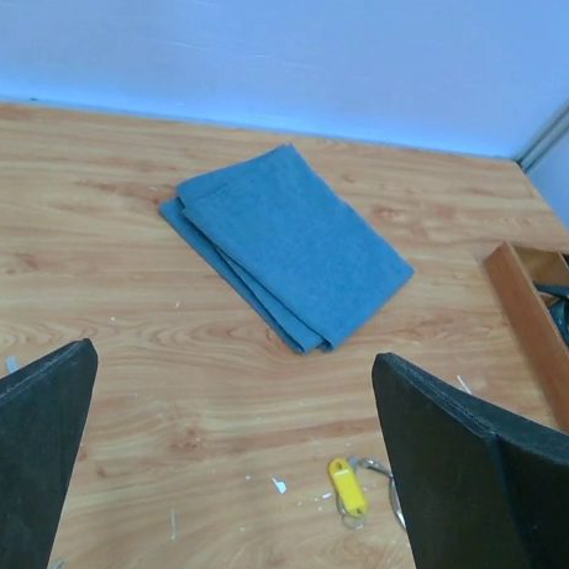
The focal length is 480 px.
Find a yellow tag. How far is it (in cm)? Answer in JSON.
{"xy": [344, 480], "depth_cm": 41.1}
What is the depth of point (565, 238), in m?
0.770
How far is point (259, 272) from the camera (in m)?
0.504
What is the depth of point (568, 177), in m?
0.836
